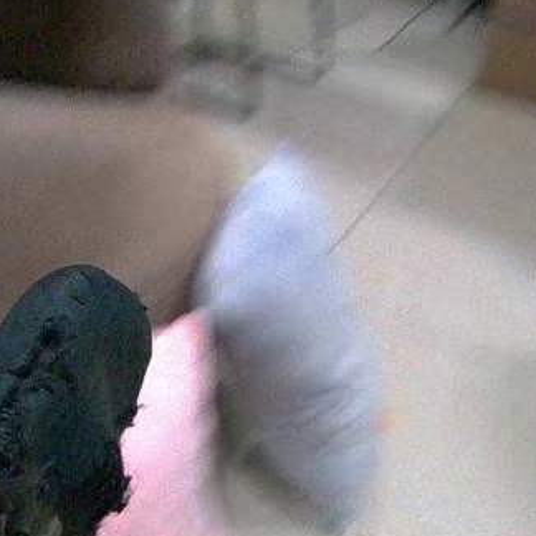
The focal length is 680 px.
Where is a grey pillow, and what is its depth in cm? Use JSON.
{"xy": [270, 285], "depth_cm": 61.5}
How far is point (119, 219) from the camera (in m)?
0.604
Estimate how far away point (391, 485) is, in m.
0.836
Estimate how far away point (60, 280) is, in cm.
8.7
